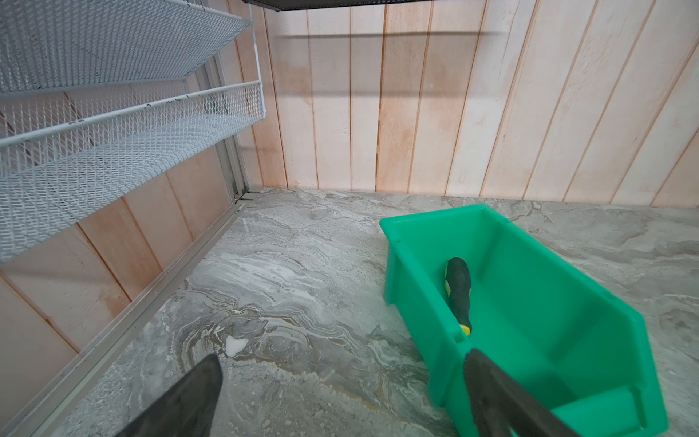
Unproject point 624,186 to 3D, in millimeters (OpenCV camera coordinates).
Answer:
(495, -61, 430)

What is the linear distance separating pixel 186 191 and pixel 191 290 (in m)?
0.195

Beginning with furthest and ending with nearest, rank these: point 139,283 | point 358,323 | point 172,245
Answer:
1. point 172,245
2. point 139,283
3. point 358,323

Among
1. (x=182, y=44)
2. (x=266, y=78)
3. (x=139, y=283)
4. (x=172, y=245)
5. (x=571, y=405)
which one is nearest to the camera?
(x=571, y=405)

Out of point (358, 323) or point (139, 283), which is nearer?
point (358, 323)

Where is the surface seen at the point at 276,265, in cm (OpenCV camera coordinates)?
(-8.5, 5.1, 31.1)

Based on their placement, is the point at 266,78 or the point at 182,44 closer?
the point at 182,44

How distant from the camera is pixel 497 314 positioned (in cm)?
24.2

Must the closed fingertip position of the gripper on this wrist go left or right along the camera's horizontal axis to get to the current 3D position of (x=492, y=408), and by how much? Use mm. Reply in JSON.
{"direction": "right", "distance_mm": 48}

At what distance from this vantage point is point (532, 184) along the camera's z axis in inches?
17.82

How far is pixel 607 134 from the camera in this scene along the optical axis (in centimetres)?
39.8

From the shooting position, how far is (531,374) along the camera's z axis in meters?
0.200

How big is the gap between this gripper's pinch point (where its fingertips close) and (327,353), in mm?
139

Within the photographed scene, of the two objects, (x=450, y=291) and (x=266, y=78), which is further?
(x=266, y=78)

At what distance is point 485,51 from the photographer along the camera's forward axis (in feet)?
1.213

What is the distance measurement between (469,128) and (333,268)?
0.331 m

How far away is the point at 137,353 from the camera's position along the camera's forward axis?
0.225m

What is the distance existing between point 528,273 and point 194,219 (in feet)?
1.563

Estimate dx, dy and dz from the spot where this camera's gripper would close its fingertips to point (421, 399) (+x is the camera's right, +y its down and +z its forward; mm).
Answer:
(61, 76, 94)

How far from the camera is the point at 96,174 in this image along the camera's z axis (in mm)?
160

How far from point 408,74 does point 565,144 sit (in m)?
0.289

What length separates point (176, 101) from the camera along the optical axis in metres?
0.198

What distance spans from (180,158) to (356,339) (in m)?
0.221

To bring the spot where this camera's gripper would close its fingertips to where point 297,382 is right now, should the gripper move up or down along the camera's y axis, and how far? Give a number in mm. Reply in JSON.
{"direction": "down", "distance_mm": 72}

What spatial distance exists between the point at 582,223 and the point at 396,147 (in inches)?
11.95

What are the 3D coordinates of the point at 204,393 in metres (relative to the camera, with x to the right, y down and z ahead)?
(-0.046, 0.053, 0.081)

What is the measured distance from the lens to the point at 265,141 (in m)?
0.488
